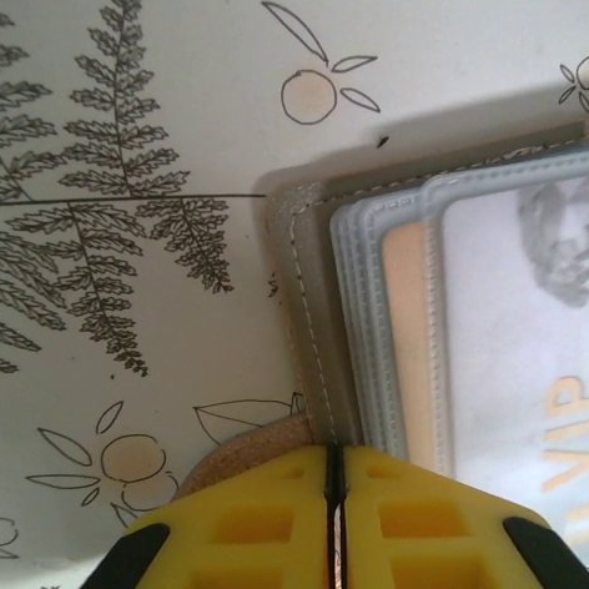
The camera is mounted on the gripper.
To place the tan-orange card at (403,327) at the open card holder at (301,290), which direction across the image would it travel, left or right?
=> left
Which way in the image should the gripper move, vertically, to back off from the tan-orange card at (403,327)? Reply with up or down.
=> down
